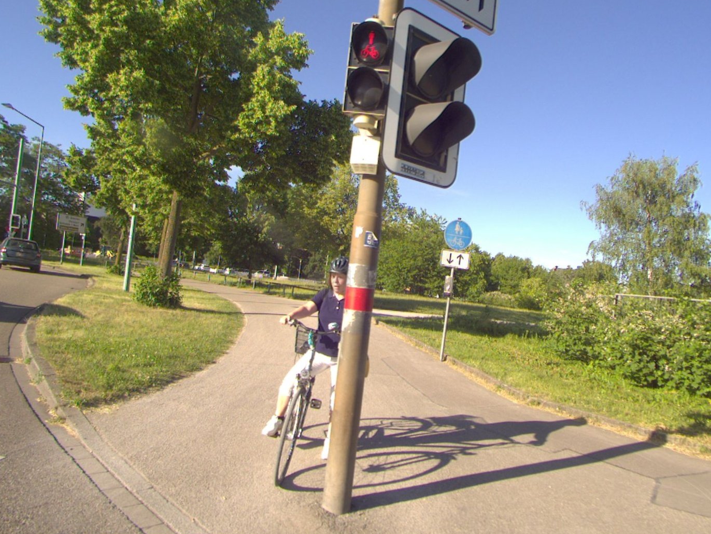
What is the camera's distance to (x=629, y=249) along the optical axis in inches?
1267

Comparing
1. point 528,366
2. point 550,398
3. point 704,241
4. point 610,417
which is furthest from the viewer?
point 704,241

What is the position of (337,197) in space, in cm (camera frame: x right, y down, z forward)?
(-84, -324, 2507)

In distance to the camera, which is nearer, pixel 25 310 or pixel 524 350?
pixel 25 310

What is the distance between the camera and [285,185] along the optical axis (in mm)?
15381

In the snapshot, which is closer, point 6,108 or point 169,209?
point 169,209

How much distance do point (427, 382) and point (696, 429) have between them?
147 inches

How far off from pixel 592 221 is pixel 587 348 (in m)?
24.6

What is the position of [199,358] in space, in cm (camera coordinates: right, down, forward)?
(-242, 137, 805)

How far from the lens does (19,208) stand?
62.9 m

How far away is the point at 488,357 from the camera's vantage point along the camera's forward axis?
11.2m

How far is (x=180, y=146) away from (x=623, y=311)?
38.4ft

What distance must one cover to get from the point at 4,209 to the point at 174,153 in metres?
61.7

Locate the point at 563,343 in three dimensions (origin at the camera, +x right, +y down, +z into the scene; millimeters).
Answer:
(5591, 1984, 13363)

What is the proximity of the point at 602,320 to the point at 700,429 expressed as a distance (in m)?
6.62

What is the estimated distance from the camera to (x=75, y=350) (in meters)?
7.20

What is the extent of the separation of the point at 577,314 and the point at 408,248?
4522cm

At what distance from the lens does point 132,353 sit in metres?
7.57

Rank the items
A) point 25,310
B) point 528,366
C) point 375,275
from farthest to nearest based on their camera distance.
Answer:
1. point 25,310
2. point 528,366
3. point 375,275

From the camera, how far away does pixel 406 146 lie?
10.5ft

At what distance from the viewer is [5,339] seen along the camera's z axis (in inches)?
328

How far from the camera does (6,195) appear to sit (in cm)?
6160

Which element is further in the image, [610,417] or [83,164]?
[83,164]
